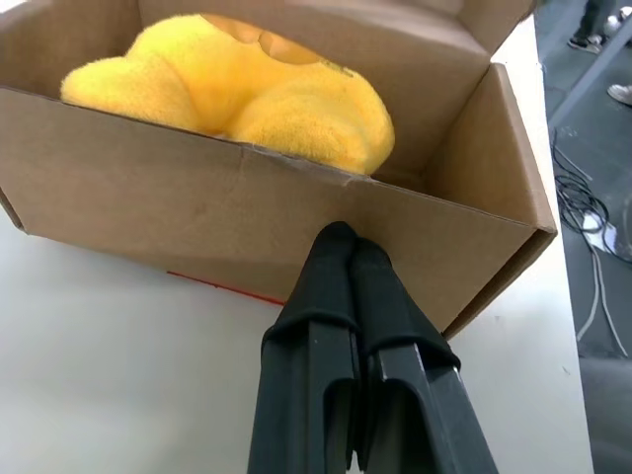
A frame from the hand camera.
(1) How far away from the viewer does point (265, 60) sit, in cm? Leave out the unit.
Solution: 14.5
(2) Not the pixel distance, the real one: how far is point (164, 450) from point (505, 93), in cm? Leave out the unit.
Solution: 16.5
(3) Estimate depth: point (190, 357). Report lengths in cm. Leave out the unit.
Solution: 12.2
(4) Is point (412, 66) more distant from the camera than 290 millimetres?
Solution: no
